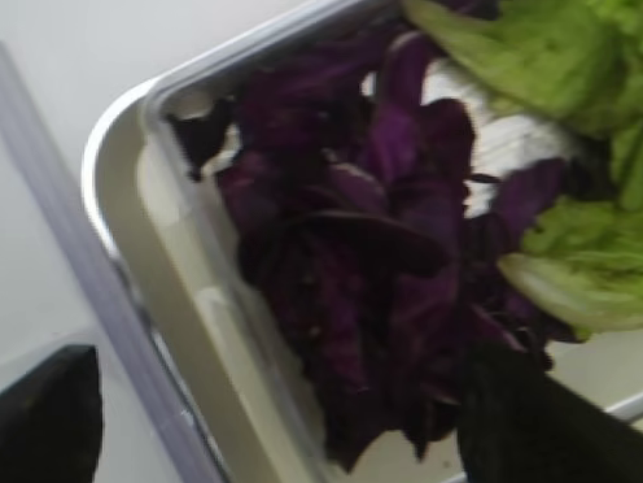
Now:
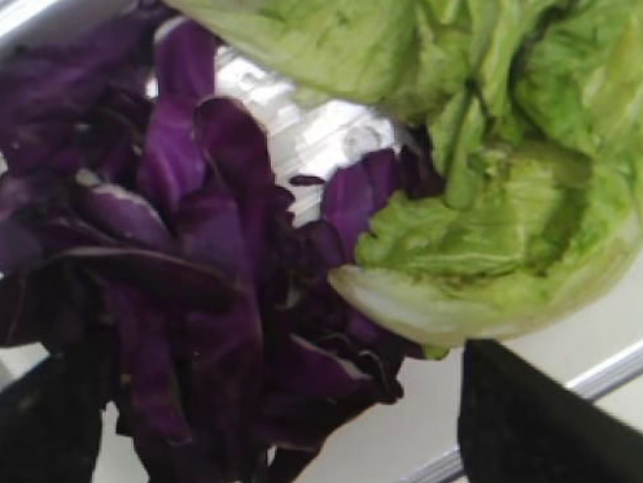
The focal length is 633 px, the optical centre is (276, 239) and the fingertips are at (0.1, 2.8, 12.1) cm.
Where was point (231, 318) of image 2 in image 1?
[434, 282]
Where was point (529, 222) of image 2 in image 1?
out of view
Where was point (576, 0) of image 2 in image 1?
out of view
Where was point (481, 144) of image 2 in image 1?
out of view
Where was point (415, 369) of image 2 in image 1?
[556, 349]
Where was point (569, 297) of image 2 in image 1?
out of view
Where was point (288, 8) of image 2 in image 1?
[508, 32]
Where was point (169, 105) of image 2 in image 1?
[391, 104]
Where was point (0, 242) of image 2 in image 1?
[243, 203]
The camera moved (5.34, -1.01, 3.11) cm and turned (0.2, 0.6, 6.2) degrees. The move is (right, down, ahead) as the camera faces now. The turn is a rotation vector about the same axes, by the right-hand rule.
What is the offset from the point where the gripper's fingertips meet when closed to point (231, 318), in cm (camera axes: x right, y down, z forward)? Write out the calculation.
Match in image 1: (434, 282)
Lens distortion: small
With the camera's turn undone = (434, 282) rotated by (-0.2, -0.6, -6.2) degrees = (431, 267)
Parallax in x = 431 − 231 = 200 px
Pixels from centre = 431 − 276 = 155 px
Depth = (focal length × move right − pixels from centre × move ahead) ÷ parallax = (633 × 5.34 − 155 × 3.11) ÷ 200 = (3380.22 − 482.05) ÷ 200 = 2898.17 ÷ 200 = 14.5 cm
Right of the camera = (x − centre x) × depth ÷ focal length = (231 − 276) × 14.5 ÷ 633 = -1.0 cm
Down from the camera = (y − centre y) × depth ÷ focal length = (318 − 239) × 14.5 ÷ 633 = 1.8 cm
Offset = (right, down, depth) − fingertips = (-1.0, 1.8, 14.5) − (0.1, 2.8, 12.1) = (-1.1, -1.0, 2.4) cm
If I closed now, would that point be between the fingertips? no
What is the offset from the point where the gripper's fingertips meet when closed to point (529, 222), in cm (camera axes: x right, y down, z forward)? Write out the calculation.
Match in image 1: out of view, so can't triangulate
Depth ≈ 16.5 cm
Right of the camera = (x − centre x) × depth ÷ focal length = (529 − 276) × 16.5 ÷ 633 = 6.6 cm
Down from the camera = (y − centre y) × depth ÷ focal length = (222 − 239) × 16.5 ÷ 633 = -0.4 cm
Offset = (right, down, depth) − fingertips = (6.6, -0.4, 16.5) − (0.1, 2.8, 12.1) = (6.5, -3.2, 4.4) cm
If I closed now, would that point be between the fingertips? no
